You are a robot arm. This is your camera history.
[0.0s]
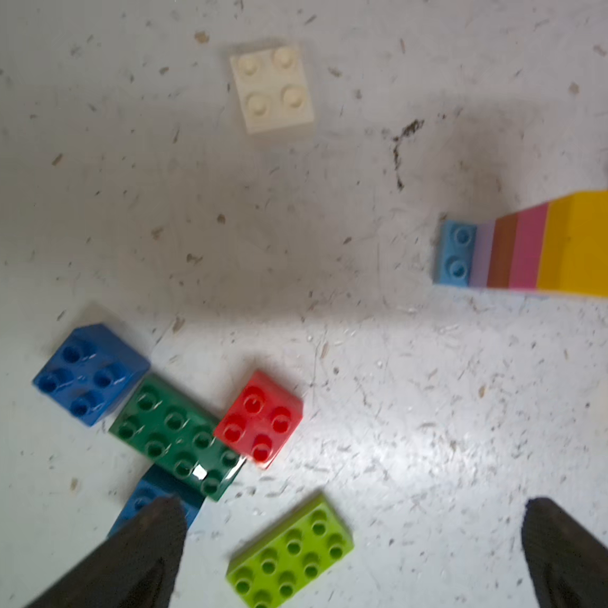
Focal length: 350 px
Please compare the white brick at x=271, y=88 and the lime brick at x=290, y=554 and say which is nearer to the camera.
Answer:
The white brick
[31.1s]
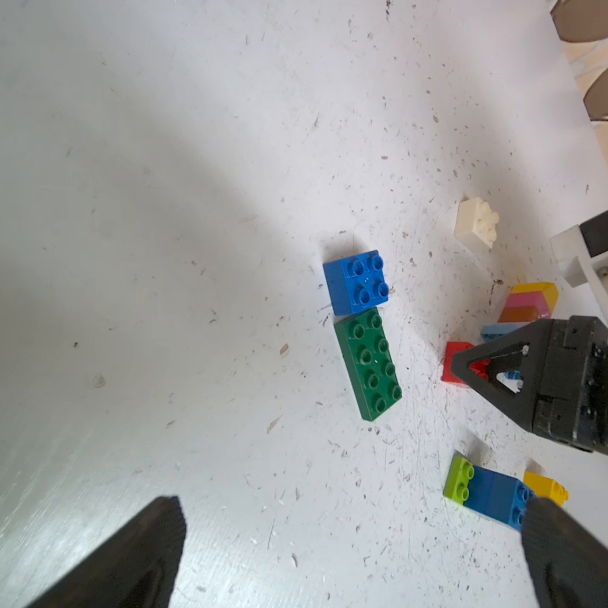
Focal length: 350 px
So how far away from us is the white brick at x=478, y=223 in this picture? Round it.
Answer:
0.30 m
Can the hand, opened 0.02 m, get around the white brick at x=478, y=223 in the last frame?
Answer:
No
